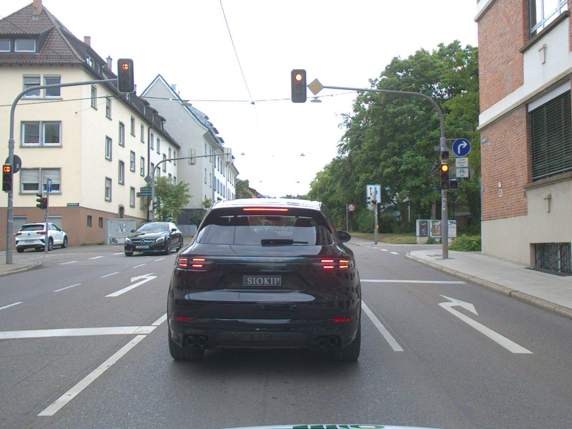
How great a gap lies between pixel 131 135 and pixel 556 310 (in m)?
44.0

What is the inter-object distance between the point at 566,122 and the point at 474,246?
8.88m

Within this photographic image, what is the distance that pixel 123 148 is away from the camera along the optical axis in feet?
153

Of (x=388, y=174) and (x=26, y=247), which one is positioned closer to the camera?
(x=26, y=247)

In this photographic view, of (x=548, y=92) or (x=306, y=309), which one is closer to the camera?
(x=306, y=309)

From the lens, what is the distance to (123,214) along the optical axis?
153 ft

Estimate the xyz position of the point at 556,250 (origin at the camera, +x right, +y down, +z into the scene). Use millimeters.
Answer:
(6923, 865, 14509)

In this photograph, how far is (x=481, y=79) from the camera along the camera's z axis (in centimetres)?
1977

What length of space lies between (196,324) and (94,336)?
266 centimetres

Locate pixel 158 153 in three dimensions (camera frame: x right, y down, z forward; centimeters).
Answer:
(-1284, -590, 5862)

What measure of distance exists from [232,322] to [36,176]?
35.9 meters

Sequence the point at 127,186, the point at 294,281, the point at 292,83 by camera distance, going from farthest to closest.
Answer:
the point at 127,186, the point at 292,83, the point at 294,281

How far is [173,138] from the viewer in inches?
2712

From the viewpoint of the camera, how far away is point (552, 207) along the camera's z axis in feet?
47.1

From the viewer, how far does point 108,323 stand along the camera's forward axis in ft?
27.3

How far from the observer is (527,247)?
16.0 metres

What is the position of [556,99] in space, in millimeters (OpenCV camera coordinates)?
(7837, -3164, 16401)

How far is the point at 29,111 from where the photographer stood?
3766 centimetres

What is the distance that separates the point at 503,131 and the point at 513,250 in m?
3.56

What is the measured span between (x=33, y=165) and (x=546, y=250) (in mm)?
32184

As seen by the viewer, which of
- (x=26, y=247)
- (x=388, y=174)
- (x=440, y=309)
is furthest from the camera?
(x=388, y=174)

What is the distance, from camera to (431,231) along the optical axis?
3654 centimetres

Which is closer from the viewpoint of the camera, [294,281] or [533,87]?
[294,281]
